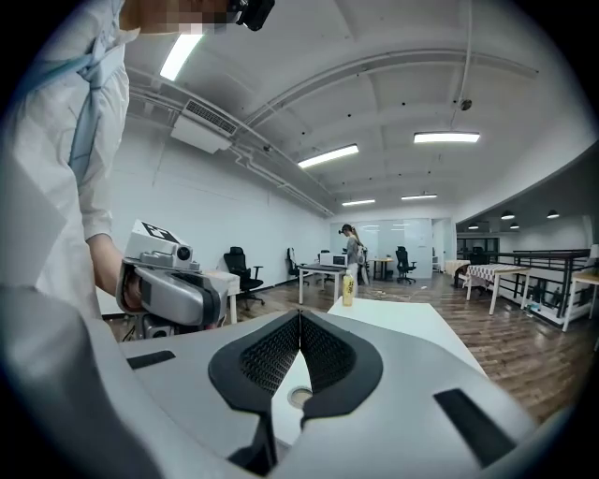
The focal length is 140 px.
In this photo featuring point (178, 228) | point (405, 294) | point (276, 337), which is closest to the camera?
point (276, 337)

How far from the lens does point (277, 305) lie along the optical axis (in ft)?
8.013

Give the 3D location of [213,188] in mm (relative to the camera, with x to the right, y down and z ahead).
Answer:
(-1592, -977, 2272)

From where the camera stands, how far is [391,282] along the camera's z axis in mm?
4109

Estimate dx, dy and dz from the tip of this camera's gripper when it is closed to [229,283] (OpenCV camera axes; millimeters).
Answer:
(-773, 406, 1324)

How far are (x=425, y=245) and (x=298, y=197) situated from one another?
16.070 ft

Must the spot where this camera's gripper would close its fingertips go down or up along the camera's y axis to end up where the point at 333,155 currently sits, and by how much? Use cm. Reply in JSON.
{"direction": "up", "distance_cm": 155.8}

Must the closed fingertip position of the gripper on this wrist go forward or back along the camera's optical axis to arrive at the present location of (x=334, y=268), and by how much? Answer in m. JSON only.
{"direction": "forward", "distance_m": 2.325}

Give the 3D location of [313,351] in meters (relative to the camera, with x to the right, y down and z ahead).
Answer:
(0.009, 0.077, 0.084)

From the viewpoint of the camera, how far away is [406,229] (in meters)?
4.577

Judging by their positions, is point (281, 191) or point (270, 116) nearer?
point (270, 116)

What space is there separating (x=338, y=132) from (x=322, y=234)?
3.943 meters

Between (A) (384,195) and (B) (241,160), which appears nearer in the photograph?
(B) (241,160)

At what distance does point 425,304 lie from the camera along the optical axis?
0.627m

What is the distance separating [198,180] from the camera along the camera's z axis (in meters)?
2.023

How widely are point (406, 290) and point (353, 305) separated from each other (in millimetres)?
3588

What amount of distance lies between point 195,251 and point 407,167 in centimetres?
570.7

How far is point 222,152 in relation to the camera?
2.333 meters

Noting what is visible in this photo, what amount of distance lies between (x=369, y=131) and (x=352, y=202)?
260.5 cm

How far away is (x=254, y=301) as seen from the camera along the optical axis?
2.529 metres

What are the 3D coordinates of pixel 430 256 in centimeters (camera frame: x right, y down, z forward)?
(478.9, 56.2, 406.9)

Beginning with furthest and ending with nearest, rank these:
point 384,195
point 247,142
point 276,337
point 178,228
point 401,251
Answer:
point 384,195 > point 401,251 > point 247,142 > point 178,228 > point 276,337

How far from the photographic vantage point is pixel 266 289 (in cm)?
335.9

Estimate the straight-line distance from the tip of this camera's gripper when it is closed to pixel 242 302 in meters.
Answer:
2.789

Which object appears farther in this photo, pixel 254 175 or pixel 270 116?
pixel 254 175

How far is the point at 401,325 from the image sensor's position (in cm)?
48.4

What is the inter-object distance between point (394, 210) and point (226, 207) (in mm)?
5629
